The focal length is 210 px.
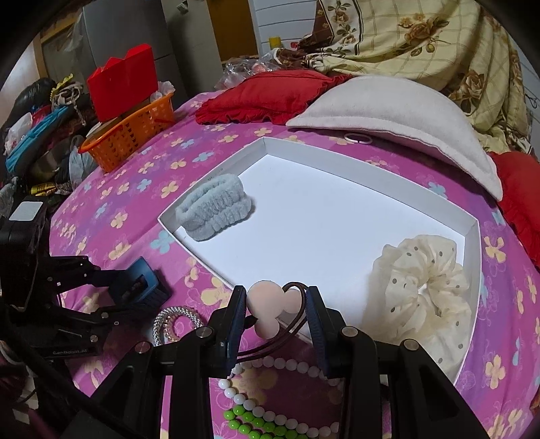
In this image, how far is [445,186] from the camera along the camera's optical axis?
0.24 m

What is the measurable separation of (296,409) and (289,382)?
0.99 inches

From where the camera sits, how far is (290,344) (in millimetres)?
156

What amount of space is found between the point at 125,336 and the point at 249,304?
17.3 cm

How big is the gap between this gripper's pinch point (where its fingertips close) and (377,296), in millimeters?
82

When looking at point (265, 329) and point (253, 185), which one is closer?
point (265, 329)

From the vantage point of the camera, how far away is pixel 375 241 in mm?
200

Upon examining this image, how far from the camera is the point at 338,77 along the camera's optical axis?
1.192 feet

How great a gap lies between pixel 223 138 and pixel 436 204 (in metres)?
0.41

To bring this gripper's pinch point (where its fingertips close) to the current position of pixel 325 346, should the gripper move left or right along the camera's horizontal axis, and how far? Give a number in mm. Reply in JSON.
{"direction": "right", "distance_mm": 19}

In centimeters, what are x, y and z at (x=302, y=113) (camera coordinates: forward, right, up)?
(35.2, 6.0, 24.9)

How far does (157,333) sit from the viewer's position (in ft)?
0.53

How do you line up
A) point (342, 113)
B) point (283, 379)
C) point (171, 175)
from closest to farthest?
point (283, 379) < point (342, 113) < point (171, 175)

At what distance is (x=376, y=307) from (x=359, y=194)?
15.3 cm

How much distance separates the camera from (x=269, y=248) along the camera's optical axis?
21.4 centimetres

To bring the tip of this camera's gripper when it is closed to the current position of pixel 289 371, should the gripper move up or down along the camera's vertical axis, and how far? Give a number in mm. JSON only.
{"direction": "down", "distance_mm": 68}

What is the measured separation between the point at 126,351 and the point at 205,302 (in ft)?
0.37

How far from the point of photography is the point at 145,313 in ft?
0.55

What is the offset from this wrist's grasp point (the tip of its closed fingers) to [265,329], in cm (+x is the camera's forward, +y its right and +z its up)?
(-1.4, -0.5, -1.6)

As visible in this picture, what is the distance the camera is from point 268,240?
22.0 centimetres

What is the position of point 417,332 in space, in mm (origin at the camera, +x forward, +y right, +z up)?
(117, 110, -70)

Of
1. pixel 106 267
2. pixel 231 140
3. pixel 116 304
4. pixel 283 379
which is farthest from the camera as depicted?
pixel 231 140

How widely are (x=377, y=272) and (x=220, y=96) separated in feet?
2.00

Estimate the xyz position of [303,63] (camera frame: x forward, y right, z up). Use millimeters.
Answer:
(602, 126, 702)

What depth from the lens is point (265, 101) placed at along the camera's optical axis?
404 mm

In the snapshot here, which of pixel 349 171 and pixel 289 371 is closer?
pixel 289 371
